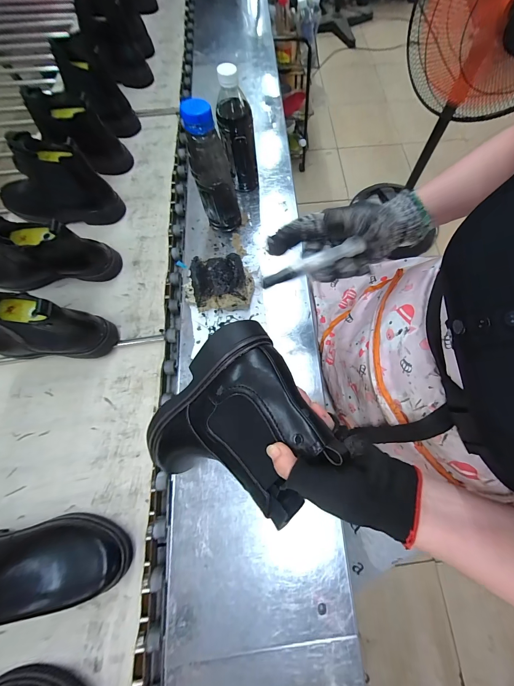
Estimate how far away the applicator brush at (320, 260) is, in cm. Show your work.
Opposite edges: (261, 285), (364, 242)
Actual size across the line of sight ~ 12.1 cm
Size in the image = sqrt((364 - 261)**2 + (285 - 242)**2) = 112 px
Focal length ~ 280 px
Distance from the camera = focal length * actual size / size in the image = 280 * 12.1 / 112 = 30.2 cm
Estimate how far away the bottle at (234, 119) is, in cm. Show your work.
Opposite edges: (224, 62), (246, 193)
Actual size across the line of sight ~ 24.8 cm
Size in the image = sqrt((246 - 224)**2 + (193 - 62)**2) = 133 px
Distance from the camera = focal length * actual size / size in the image = 280 * 24.8 / 133 = 52.2 cm
